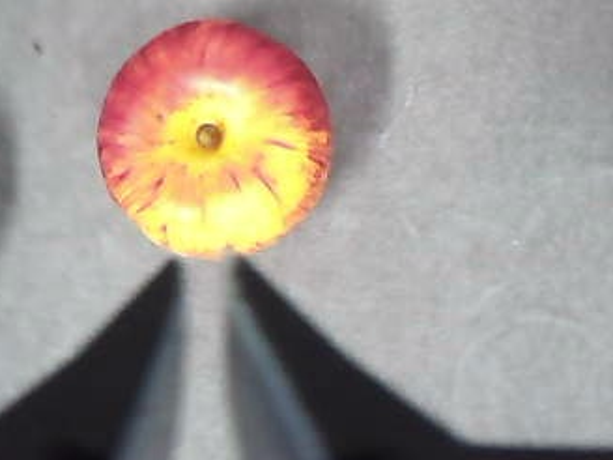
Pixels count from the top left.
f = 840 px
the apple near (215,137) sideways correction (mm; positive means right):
2
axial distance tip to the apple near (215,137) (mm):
116
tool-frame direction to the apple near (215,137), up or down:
down
